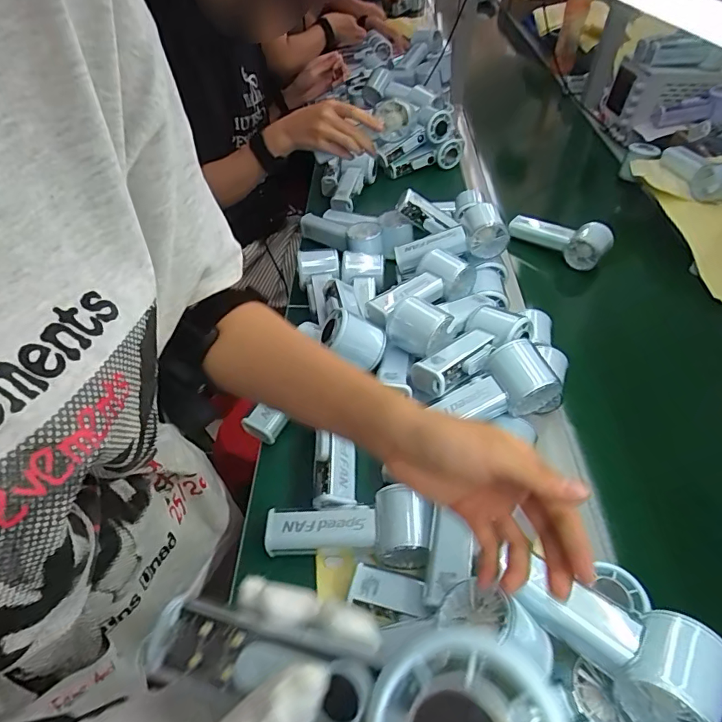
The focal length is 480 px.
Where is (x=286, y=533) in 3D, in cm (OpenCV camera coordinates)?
(-6.6, 15.5, 42.8)

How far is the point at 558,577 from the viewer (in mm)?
257

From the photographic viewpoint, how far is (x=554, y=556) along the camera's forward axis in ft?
0.871

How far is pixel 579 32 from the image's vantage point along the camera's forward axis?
1268 mm

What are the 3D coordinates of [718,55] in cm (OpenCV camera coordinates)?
(66.1, -56.5, 88.4)

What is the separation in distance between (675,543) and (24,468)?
1.126 metres

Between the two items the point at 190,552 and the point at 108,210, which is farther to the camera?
the point at 190,552

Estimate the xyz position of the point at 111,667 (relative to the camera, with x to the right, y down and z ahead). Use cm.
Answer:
(-17.4, 21.3, 33.2)

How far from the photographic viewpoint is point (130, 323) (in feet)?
0.692

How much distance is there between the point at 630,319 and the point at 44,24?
0.969 meters

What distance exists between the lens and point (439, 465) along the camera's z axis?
0.891 ft

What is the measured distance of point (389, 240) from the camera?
0.730 meters

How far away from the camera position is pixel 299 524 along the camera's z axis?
0.430 m

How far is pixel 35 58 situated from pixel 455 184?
84.0 cm

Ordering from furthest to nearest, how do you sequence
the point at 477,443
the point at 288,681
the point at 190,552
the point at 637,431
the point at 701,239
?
the point at 637,431, the point at 701,239, the point at 190,552, the point at 477,443, the point at 288,681

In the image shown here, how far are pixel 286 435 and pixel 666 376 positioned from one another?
0.726 m

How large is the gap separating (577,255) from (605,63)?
652mm

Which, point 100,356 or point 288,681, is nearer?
point 288,681

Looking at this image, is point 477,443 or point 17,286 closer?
point 17,286

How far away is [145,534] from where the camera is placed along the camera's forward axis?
370 mm

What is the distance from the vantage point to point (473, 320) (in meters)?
0.539

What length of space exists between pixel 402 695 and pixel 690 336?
2.761ft

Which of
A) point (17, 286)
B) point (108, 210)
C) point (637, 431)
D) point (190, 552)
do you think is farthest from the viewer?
point (637, 431)
